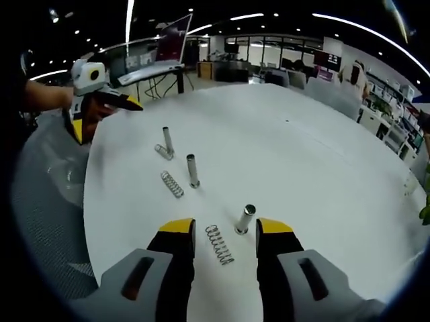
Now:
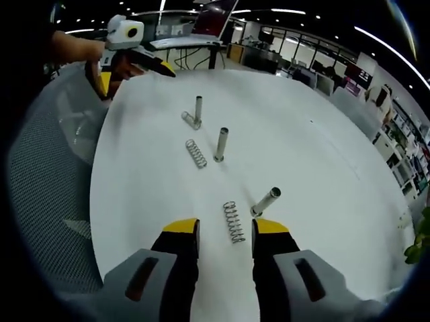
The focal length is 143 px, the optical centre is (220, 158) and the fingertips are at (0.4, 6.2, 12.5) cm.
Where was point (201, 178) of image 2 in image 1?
[180, 207]
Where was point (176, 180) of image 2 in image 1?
[157, 214]
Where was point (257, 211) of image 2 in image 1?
[242, 229]
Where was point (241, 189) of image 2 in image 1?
[221, 210]
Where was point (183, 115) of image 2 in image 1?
[156, 147]
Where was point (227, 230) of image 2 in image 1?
[214, 252]
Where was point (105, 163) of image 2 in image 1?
[94, 205]
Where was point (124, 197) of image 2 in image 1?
[115, 235]
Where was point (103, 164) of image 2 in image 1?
[92, 206]
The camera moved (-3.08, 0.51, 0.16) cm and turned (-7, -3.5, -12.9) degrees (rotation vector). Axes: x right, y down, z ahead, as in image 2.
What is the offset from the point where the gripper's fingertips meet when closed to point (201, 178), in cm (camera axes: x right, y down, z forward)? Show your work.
In image 1: (180, 207)
Lens distortion: too large to triangulate
Estimated depth ≈ 20.2 cm
Right of the camera = (x - centre x) × depth / focal length = (201 - 220) × 20.2 / 143 = -2.7 cm
Down from the camera = (y - centre y) × depth / focal length = (178 - 158) × 20.2 / 143 = 2.8 cm
From the fingertips = (right, down, depth) - fingertips = (-2.7, 2.8, 20.2) - (0.4, 6.2, 12.5) = (-3.1, -3.4, 7.7) cm
Is that point where the fingertips would close? no
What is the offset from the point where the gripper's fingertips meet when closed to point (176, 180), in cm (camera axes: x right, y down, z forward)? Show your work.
In image 1: (157, 214)
Lens distortion: too large to triangulate
Estimated depth ≈ 19.2 cm
Right of the camera ≈ -6.2 cm
Down from the camera ≈ 3.1 cm
From the fingertips = (right, down, depth) - fingertips = (-6.2, 3.1, 19.2) - (0.4, 6.2, 12.5) = (-6.6, -3.1, 6.7) cm
Is that point where the fingertips would close? no
